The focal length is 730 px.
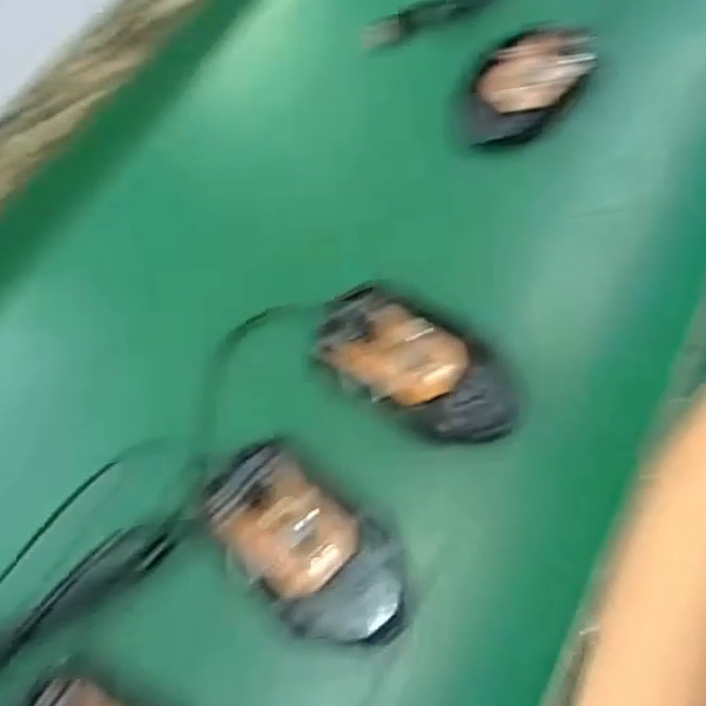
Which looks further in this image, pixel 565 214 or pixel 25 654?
pixel 565 214

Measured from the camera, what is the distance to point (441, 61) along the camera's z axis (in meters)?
0.559

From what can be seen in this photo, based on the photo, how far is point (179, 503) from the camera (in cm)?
38.0

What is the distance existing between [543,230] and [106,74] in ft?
1.132

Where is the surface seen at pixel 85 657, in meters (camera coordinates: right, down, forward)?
(-0.115, 0.133, 0.363)

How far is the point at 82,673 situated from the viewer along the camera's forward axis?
361mm

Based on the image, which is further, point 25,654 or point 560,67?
point 560,67

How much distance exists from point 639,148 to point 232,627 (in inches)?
18.19

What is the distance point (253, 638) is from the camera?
355 mm

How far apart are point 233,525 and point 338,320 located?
0.376 ft

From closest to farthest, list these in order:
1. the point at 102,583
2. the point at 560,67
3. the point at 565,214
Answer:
1. the point at 102,583
2. the point at 560,67
3. the point at 565,214

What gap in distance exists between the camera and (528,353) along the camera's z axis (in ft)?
1.987

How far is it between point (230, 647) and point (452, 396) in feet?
0.512

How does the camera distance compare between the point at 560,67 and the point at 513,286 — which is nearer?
the point at 560,67

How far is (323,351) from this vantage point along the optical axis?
0.401 meters

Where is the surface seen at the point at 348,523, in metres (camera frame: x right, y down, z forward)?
(0.001, 0.080, 0.368)

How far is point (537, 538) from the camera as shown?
1.888 ft

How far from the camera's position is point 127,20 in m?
0.520

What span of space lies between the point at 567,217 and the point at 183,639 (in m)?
0.414

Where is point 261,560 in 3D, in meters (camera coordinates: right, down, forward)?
(-0.039, 0.095, 0.364)

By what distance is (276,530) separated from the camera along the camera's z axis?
36.7 centimetres

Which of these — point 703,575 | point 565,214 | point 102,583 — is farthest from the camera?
point 565,214

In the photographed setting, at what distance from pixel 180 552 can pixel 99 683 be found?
61 mm
